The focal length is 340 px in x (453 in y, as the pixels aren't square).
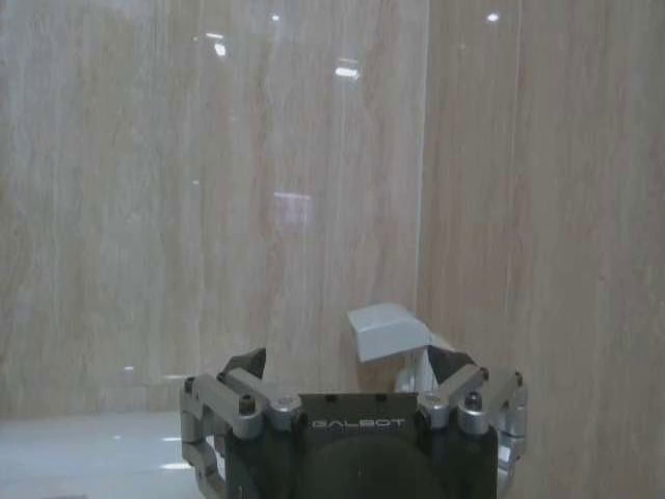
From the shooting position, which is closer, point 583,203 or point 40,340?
point 583,203

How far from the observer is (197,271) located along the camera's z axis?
559 millimetres

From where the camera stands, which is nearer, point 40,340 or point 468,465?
point 468,465

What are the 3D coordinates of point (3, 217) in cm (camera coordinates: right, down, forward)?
(-49.9, -4.1, 50.4)

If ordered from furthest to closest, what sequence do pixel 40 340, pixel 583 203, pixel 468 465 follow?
1. pixel 40 340
2. pixel 583 203
3. pixel 468 465

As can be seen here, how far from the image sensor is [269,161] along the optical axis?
1.866 feet

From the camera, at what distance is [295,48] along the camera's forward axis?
566mm

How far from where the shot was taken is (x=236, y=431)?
0.122m

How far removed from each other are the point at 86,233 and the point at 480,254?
1.909ft

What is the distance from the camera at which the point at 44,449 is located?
37.7 centimetres

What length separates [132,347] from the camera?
546 mm

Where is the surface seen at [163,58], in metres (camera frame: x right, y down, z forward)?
(-0.274, -0.231, 0.533)

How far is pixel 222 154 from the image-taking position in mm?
556

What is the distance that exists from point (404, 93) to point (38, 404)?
27.58 inches

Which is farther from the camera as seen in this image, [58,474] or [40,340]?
[40,340]

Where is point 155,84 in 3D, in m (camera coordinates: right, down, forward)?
(-0.288, -0.201, 0.533)

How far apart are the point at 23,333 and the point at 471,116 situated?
702 mm

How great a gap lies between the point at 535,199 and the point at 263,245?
400mm

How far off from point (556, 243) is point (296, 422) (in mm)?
295

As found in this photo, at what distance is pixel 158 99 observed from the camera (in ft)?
1.756

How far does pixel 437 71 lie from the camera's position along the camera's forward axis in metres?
0.560

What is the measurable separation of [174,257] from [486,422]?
21.06 inches

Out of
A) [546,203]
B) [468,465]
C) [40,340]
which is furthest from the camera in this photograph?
[40,340]
